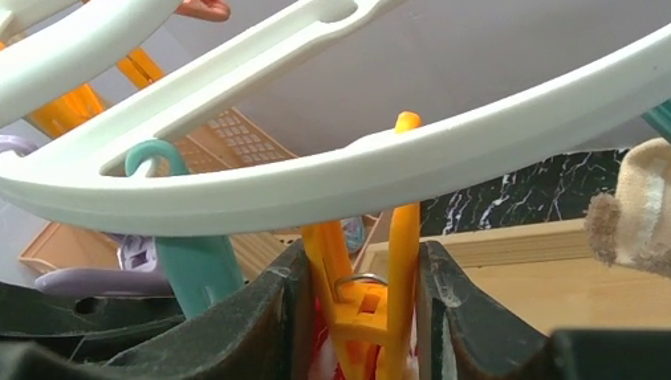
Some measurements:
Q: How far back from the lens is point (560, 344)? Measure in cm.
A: Roughly 3.3 centimeters.
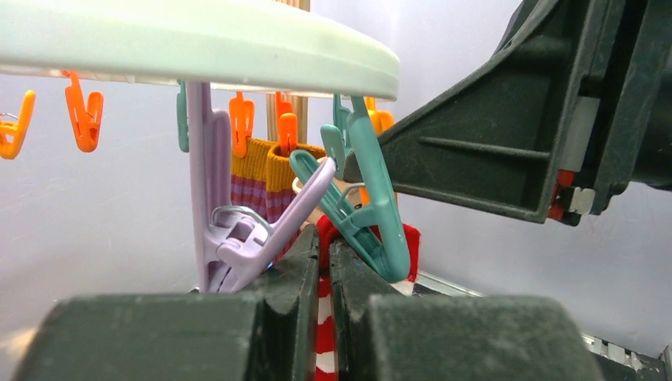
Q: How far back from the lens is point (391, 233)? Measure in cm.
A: Roughly 11.8 centimeters.
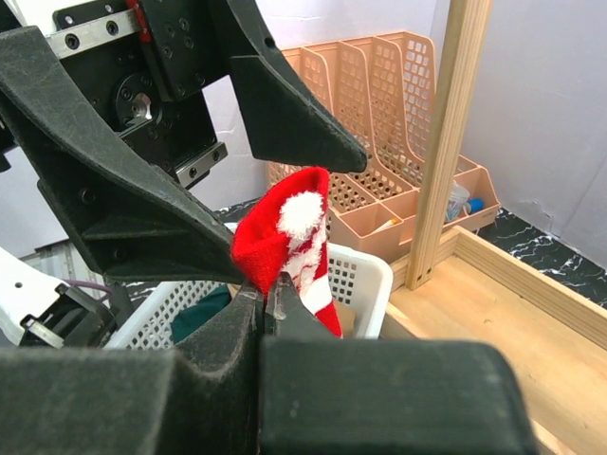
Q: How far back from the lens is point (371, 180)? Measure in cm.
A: Roughly 84.4 centimeters.
